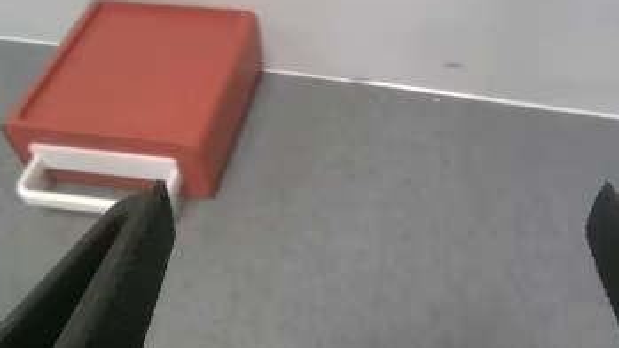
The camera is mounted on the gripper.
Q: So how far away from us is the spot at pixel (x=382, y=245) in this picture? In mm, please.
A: 537
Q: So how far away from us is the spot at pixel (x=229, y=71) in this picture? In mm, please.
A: 602
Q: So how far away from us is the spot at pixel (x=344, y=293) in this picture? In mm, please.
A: 505
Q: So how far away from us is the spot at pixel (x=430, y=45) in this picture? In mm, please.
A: 638
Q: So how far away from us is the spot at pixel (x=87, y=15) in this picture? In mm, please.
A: 671
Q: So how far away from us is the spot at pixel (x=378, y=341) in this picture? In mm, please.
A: 471
